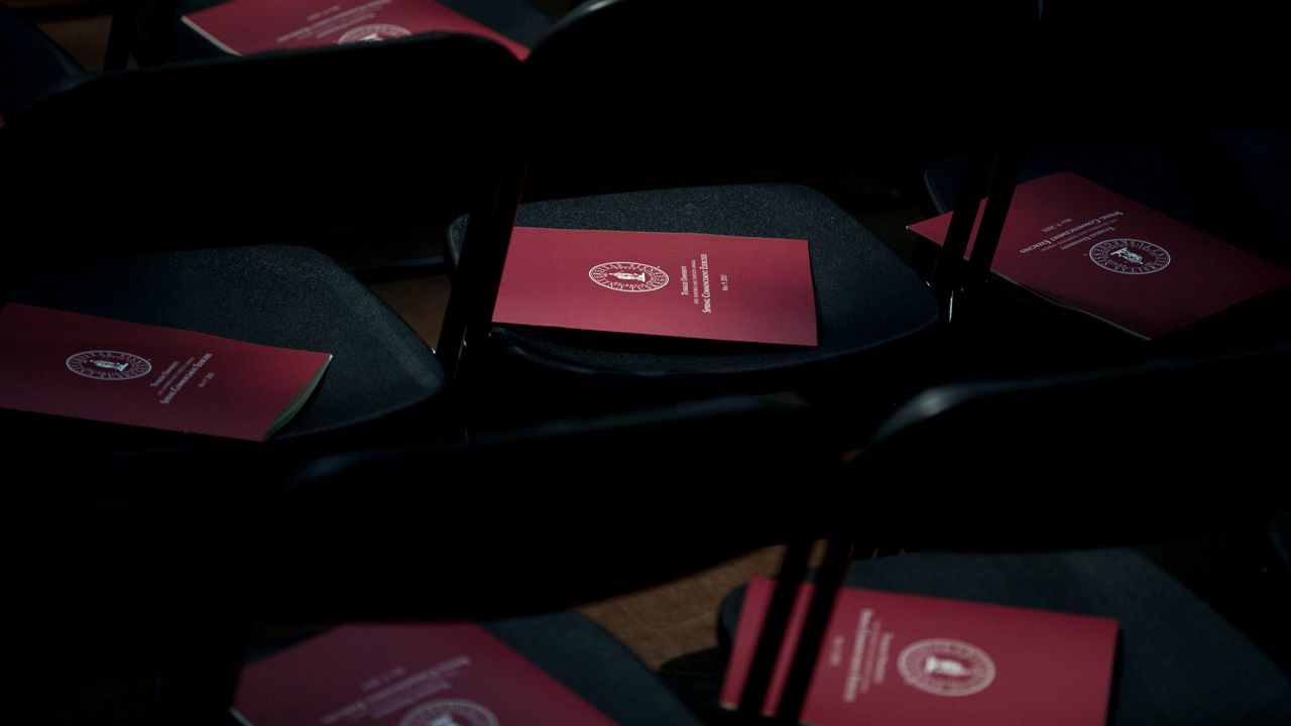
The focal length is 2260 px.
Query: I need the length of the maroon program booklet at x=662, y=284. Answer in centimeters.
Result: I'd say 26.7 centimeters.
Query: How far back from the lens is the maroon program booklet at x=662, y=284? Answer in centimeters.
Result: It's about 194.5 centimeters away.
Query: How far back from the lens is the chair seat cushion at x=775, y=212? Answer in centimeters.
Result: Around 210.8 centimeters.
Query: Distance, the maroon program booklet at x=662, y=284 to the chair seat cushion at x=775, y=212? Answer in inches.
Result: Around 8.2 inches.
